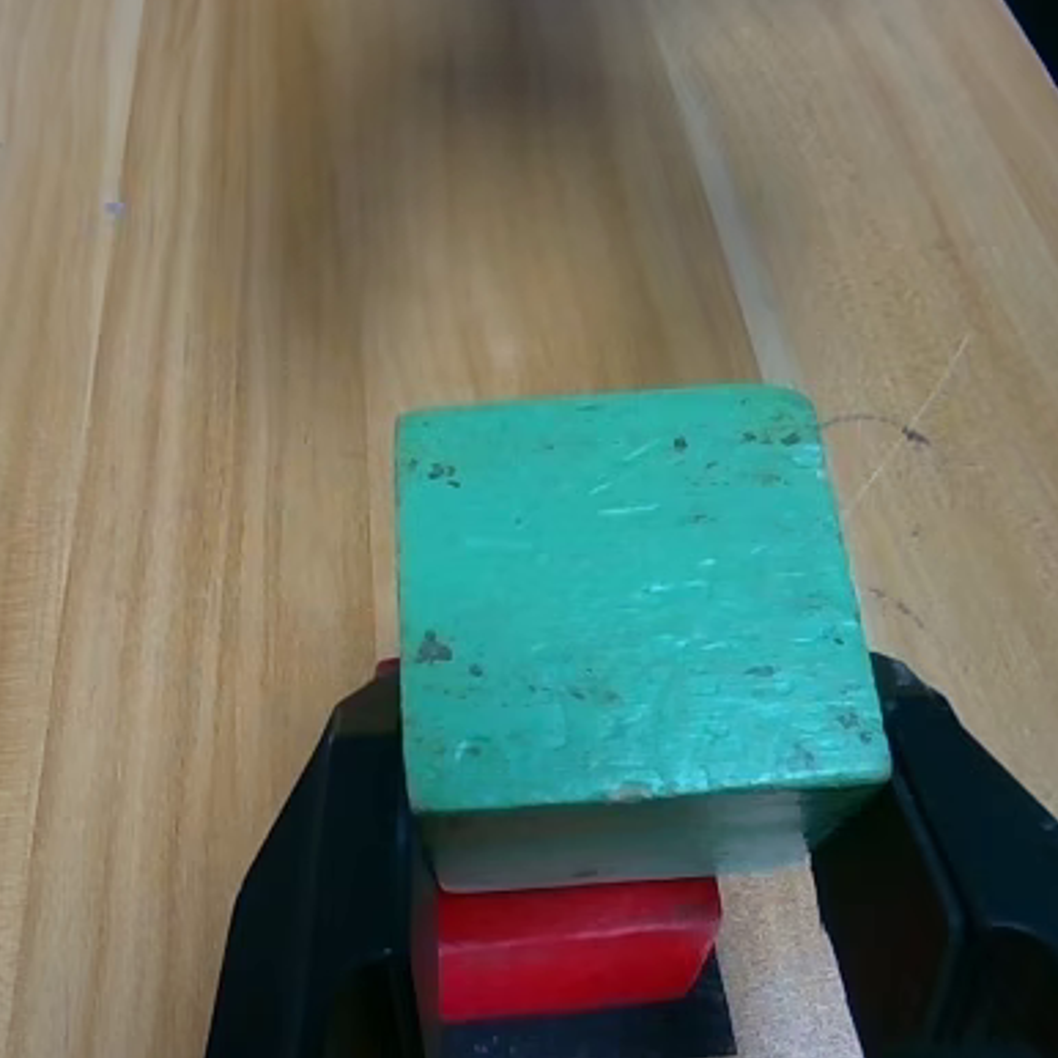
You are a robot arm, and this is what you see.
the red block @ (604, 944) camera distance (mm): 122
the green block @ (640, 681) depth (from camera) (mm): 89
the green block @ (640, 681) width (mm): 38
